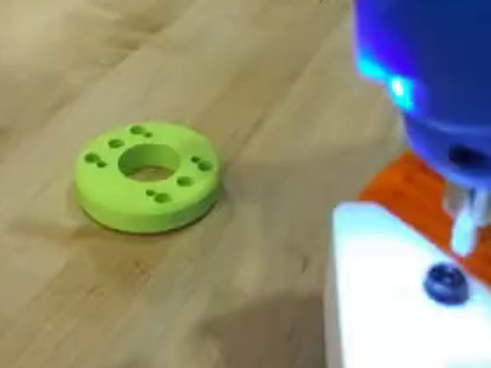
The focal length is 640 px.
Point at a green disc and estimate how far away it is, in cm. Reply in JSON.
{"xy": [145, 175], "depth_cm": 41.2}
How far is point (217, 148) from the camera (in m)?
0.447
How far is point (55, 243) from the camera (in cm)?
36.2
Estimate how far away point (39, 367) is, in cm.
30.1
